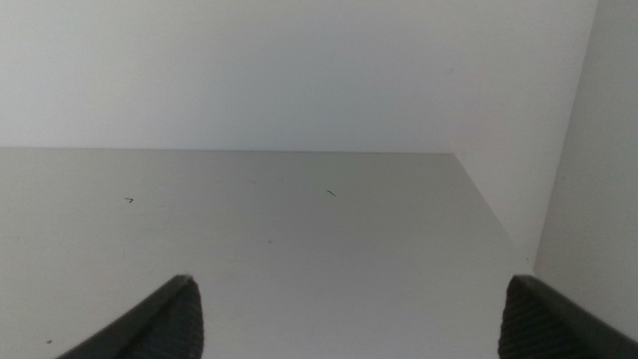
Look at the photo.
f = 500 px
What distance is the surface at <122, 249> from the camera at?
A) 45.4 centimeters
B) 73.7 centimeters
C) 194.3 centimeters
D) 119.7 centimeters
A)
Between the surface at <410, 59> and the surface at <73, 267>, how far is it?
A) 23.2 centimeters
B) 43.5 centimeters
B)
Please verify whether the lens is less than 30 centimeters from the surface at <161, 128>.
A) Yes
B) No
B)
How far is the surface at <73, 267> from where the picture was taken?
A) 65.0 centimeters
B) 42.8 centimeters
B)
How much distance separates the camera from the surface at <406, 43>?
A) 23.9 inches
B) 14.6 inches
A)
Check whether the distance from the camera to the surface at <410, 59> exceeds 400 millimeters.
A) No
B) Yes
B)
